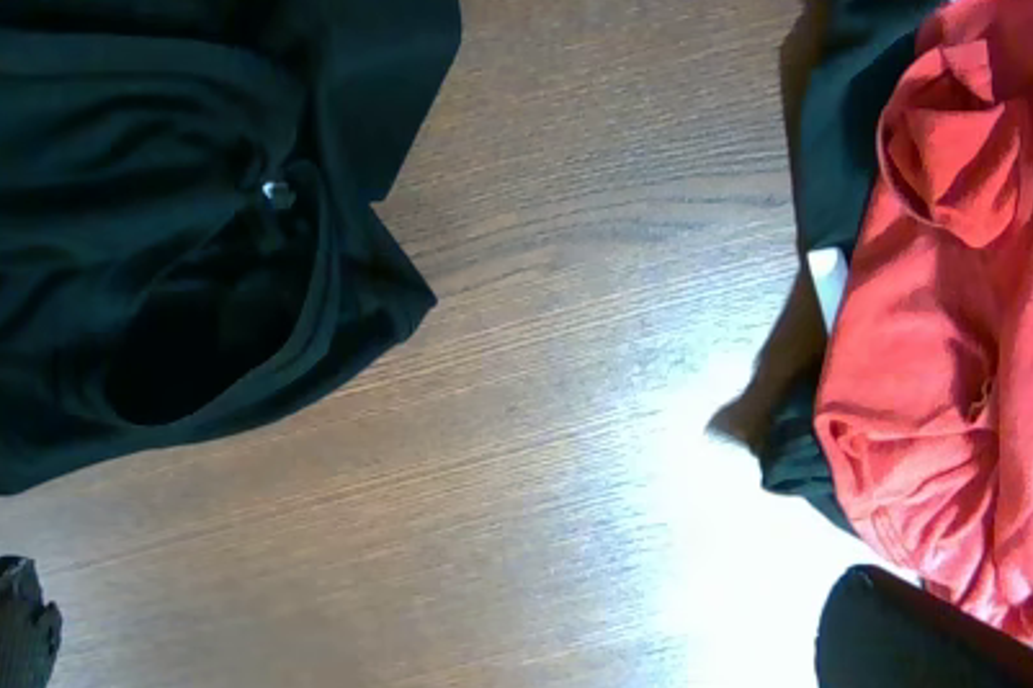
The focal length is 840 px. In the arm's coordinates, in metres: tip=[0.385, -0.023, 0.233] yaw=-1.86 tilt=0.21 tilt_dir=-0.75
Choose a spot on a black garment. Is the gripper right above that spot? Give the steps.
Black garment: pixel (9, 258)
Where the gripper would land: (379, 243)
Error right in the image ~ -0.131 m
Error up in the image ~ -0.001 m
Image right, in the arm's axes = (cos(yaw), sin(yaw)) = (cos(-1.86), sin(-1.86)) = (-0.285, -0.958)
Image up, in the arm's axes = (-sin(yaw), cos(yaw)) = (0.958, -0.285)
Move = error right * image right + error up * image up = -0.131 * (-0.285, -0.958) + (-0.001) * (0.958, -0.285) = (0.036, 0.126) m
Target = tip + move = (0.385, -0.023) + (0.036, 0.126) = (0.421, 0.103) m
Distance to move = sqrt(0.036**2 + 0.126**2) = 0.131 m
Lined up (within 0.02 m)? 0.131 >= 0.02, so no
